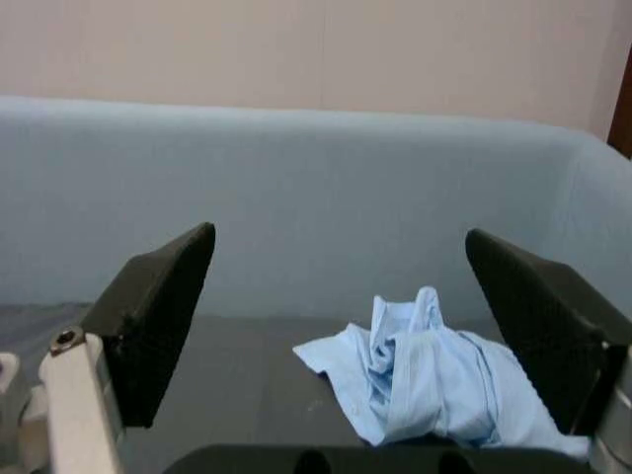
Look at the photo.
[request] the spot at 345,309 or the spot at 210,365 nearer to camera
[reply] spot at 210,365
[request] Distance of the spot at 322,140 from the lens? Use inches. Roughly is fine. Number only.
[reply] 28
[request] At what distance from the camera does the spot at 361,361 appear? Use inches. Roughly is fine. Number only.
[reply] 22
